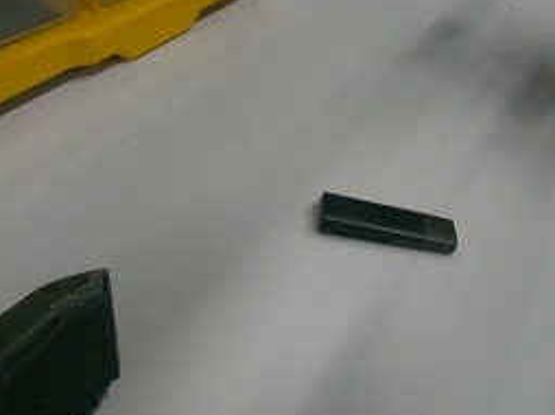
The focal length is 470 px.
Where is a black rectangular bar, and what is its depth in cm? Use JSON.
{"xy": [352, 217], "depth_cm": 19.7}
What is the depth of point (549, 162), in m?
0.268
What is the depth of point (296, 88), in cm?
26.2
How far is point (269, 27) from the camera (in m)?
0.296
